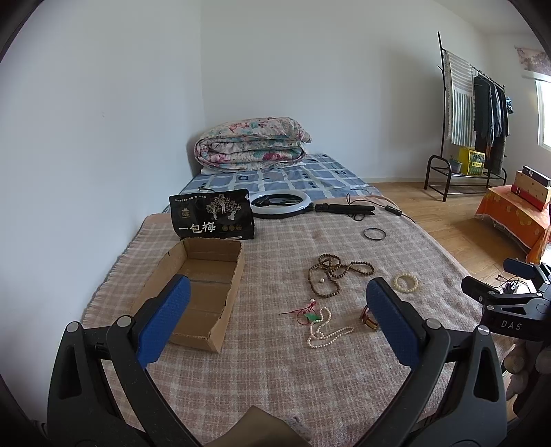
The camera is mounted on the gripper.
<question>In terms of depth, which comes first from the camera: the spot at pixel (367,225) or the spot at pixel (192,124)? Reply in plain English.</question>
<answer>Should be the spot at pixel (367,225).</answer>
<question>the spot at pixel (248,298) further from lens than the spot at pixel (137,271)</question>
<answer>nope</answer>
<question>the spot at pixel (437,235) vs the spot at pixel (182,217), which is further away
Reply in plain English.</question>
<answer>The spot at pixel (437,235) is the farther one.</answer>
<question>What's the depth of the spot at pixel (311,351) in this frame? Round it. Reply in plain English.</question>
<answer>Maybe 29 centimeters.</answer>
